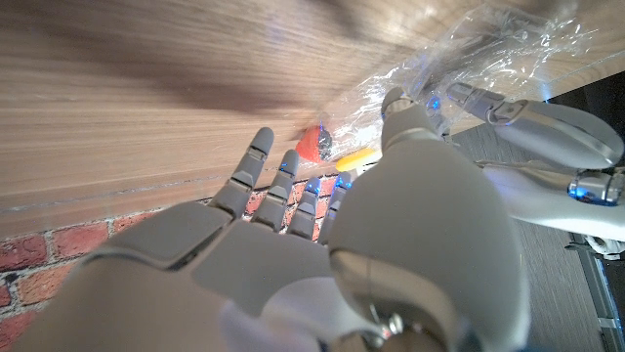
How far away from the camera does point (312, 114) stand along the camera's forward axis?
0.760ft

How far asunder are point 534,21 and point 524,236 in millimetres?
1858

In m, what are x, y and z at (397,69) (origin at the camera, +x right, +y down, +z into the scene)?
(0.065, -0.084, 0.173)

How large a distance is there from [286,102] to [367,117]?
83mm

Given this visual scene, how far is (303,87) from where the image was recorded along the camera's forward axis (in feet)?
0.569

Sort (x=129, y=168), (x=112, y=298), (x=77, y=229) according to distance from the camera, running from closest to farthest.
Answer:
(x=112, y=298) < (x=129, y=168) < (x=77, y=229)

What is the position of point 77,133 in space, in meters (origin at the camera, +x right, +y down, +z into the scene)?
(-0.168, -0.033, 0.153)

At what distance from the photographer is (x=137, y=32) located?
94 millimetres

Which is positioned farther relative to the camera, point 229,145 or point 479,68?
point 229,145

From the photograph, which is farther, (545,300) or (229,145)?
(545,300)

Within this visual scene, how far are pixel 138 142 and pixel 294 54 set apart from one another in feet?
0.517

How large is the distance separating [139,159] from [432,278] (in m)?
0.281

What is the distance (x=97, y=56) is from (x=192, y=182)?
320 millimetres

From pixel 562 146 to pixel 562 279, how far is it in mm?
1940

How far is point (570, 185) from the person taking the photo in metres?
0.155

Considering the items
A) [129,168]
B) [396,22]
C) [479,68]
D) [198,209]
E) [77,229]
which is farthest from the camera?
[77,229]

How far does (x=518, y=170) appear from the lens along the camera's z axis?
178 mm

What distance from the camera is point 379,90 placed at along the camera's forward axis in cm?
19.0

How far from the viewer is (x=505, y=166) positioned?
0.186 meters

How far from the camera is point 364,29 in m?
0.130

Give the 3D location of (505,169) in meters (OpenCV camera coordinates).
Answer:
(0.161, -0.011, 0.185)

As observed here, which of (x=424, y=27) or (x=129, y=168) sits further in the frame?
(x=129, y=168)

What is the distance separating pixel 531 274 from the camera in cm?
146.3
